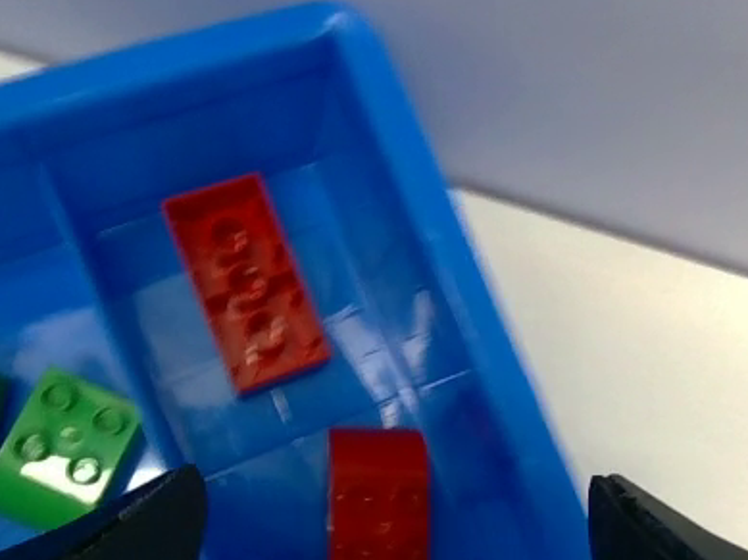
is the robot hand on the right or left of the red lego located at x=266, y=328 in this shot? right
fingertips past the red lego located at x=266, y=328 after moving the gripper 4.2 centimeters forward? no
